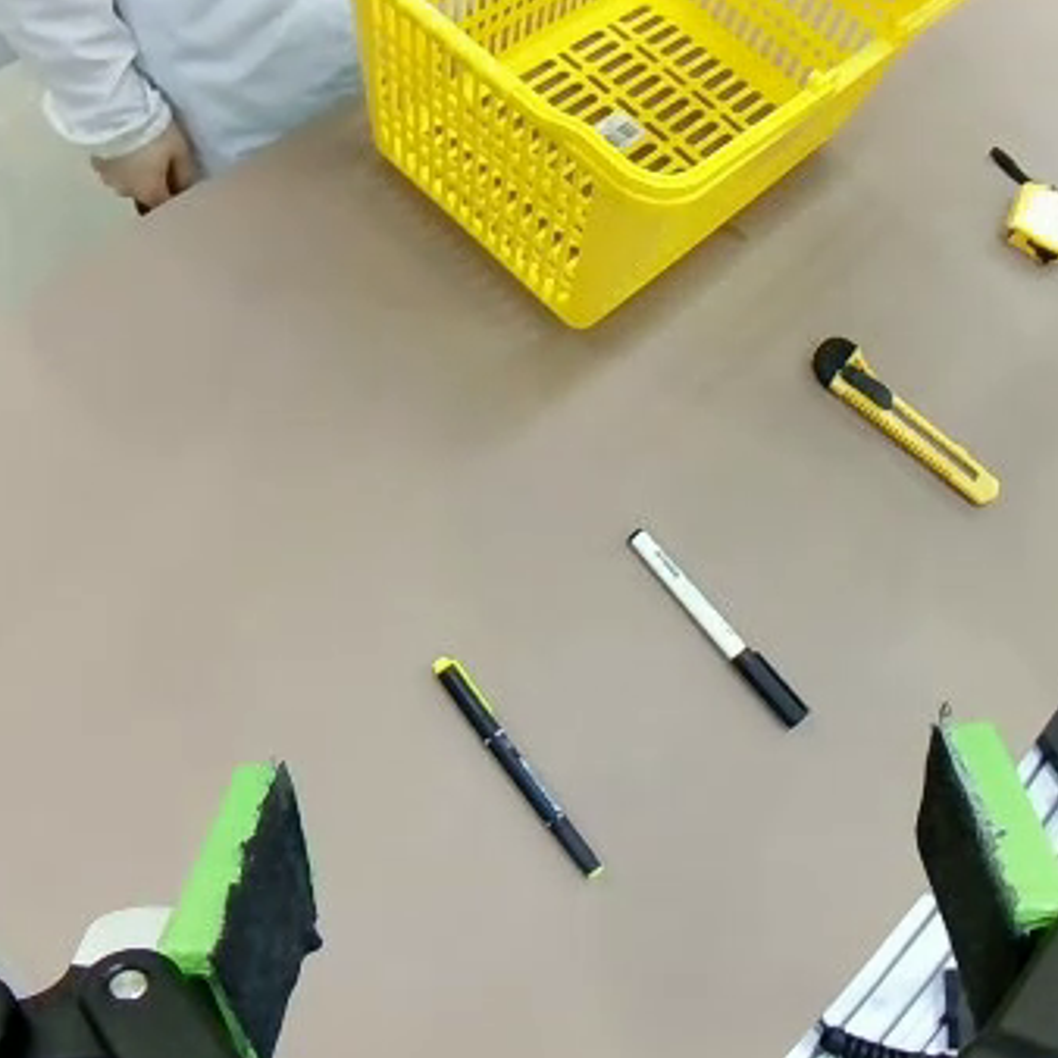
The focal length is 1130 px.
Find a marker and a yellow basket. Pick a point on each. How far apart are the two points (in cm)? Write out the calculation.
Marker: at (737, 652), depth ≈ 59.4 cm
Yellow basket: at (599, 64), depth ≈ 77.8 cm
Difference across the image ≈ 38.3 cm
Depth difference = 77.8 - 59.4 = 18.4 cm
Total distance = sqrt(difference across the image^2 + depth difference^2) = sqrt(38.3^2 + 18.4^2) = 42.5 cm
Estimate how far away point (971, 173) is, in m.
0.81
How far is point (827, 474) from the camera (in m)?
0.66
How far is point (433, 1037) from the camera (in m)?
0.48
